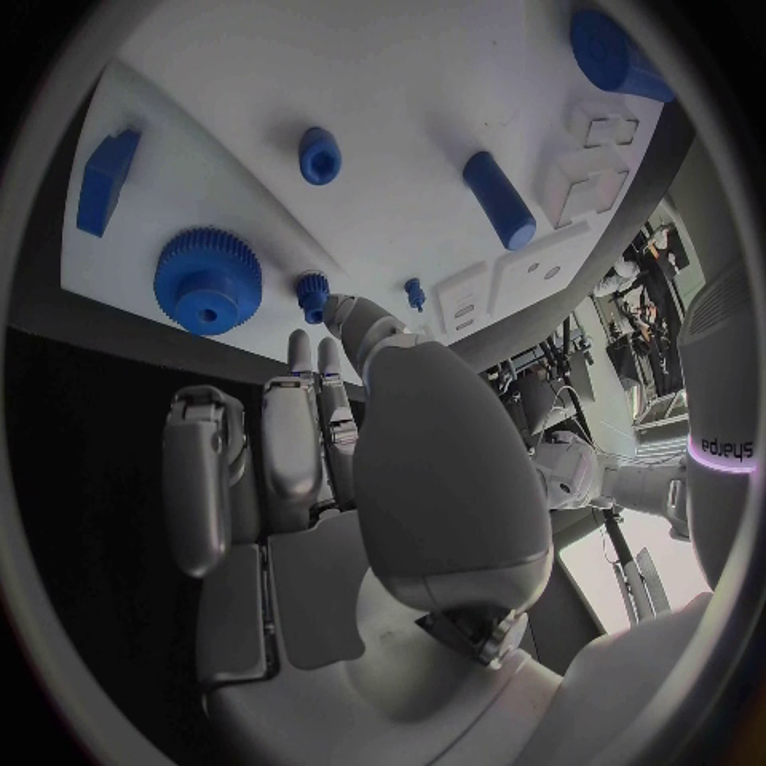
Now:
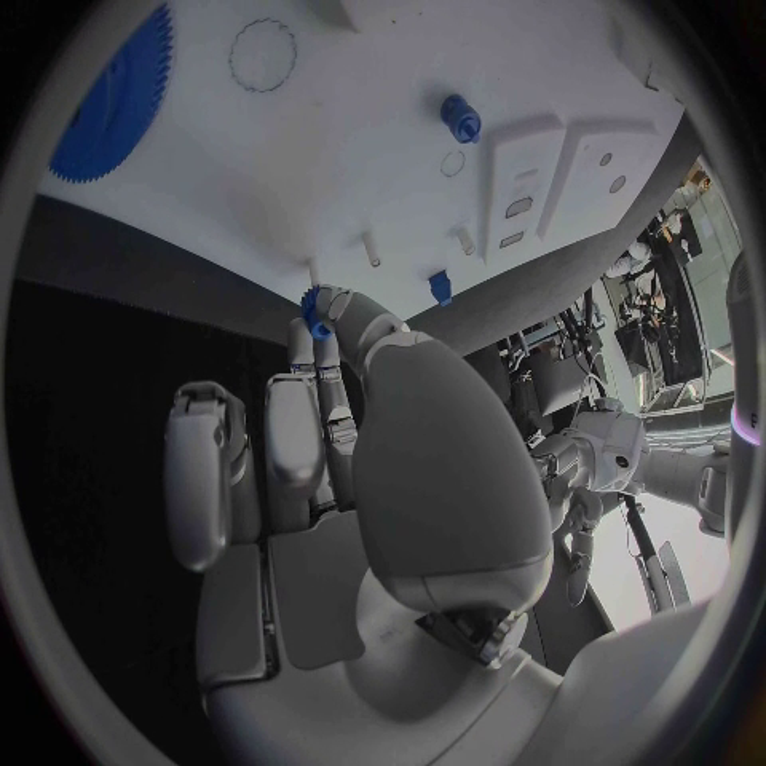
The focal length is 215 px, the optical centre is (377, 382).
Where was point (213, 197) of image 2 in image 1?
[277, 337]
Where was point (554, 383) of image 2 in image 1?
[542, 404]
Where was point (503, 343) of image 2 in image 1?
[493, 369]
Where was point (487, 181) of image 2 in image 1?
[437, 304]
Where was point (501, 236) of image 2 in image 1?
[455, 325]
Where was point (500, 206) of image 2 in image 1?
[449, 314]
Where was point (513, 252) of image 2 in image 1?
[468, 328]
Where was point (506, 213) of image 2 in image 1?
[455, 315]
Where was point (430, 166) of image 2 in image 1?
[398, 309]
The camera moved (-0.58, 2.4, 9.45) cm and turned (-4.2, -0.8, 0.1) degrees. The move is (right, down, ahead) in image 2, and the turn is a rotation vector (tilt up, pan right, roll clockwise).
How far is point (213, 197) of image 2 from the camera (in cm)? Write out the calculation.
In image 1: (277, 337)
Lens distortion: too large to triangulate
Depth by eye ≈ 6.3 cm
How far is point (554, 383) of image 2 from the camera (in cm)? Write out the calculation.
In image 1: (542, 404)
Lens distortion: too large to triangulate
Depth by eye ≈ 123.7 cm
